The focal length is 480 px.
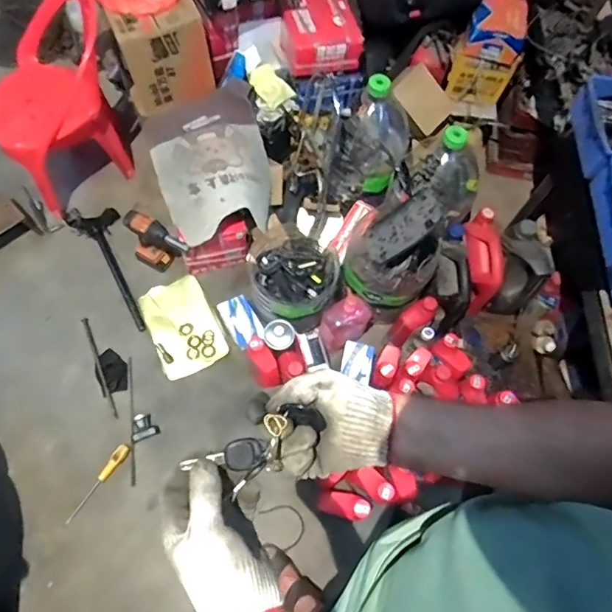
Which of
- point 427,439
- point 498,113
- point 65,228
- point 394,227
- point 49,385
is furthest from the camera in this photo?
point 498,113

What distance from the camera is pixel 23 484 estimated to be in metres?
1.341

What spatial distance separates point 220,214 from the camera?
4.494ft

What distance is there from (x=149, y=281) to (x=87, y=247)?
9.82 inches

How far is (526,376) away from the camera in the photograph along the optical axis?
1.545m

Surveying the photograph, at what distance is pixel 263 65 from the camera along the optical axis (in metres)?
1.598

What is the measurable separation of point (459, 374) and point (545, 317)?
48.8 cm

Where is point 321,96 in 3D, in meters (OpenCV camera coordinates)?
(0.048, -0.674, 1.537)

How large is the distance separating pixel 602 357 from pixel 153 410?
121.4 cm

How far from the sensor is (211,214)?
1372 mm

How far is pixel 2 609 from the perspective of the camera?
116.5cm

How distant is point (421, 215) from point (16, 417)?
4.230 ft

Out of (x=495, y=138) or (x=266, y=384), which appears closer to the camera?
(x=266, y=384)

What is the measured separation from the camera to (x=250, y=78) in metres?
1.549

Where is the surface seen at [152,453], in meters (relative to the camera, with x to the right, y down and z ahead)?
(-0.448, 0.428, 1.380)

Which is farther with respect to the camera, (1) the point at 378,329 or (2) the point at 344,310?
(1) the point at 378,329

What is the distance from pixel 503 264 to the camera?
4.766 feet

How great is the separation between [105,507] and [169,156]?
1.016 metres

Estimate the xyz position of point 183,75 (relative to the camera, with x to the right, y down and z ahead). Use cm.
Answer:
(-40.4, -75.6, 155.6)

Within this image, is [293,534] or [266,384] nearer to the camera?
[293,534]

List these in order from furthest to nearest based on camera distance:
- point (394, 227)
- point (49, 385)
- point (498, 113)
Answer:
point (498, 113)
point (49, 385)
point (394, 227)

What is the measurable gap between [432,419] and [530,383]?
4.202ft

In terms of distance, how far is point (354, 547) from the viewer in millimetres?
1330
